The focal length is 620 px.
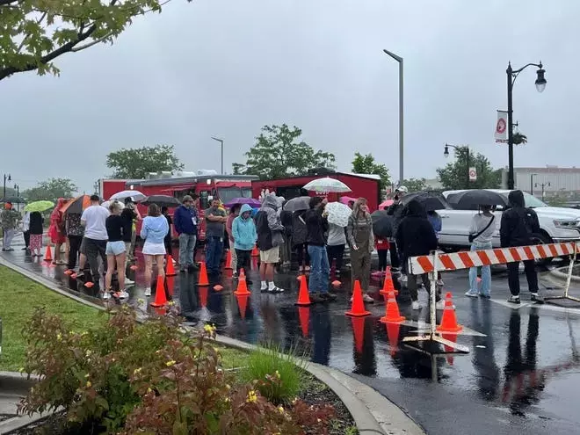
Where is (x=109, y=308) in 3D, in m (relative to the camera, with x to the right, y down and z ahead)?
(-1.37, 0.69, 4.70)

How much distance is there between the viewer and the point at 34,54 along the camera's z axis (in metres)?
5.37

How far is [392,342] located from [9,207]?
17.1 meters

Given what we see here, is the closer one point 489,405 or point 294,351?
point 489,405

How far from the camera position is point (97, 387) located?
398 centimetres

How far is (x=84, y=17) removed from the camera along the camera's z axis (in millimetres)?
5207

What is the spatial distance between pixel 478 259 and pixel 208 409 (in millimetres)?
7156

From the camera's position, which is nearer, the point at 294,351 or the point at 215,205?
the point at 294,351

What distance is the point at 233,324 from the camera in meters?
9.27

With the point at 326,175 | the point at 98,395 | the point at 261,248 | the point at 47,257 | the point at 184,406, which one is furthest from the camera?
the point at 326,175

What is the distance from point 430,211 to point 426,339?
18.6 feet

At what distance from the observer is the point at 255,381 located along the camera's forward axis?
385 cm

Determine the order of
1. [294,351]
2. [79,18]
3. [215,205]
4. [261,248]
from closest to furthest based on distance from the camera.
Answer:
[79,18]
[294,351]
[261,248]
[215,205]

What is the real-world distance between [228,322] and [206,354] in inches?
231

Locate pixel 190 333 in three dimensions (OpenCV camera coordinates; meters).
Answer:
(-0.66, 0.77, 4.11)

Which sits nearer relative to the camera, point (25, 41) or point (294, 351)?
point (25, 41)

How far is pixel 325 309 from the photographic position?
407 inches

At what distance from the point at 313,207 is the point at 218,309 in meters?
2.68

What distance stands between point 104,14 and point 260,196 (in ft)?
62.8

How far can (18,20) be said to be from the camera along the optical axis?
537 centimetres

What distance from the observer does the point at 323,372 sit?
6.26 meters

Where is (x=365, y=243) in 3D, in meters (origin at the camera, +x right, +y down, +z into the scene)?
(1.28, 0.45, 10.61)

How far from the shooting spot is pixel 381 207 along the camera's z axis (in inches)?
671
